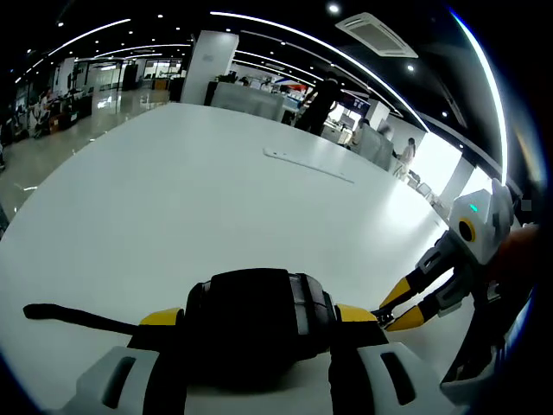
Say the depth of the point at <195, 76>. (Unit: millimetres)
3395

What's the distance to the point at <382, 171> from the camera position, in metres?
0.949

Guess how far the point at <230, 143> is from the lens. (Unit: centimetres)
42.1

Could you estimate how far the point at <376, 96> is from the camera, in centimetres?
431.2

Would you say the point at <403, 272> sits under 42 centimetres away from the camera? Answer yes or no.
yes

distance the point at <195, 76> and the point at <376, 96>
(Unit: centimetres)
565.4

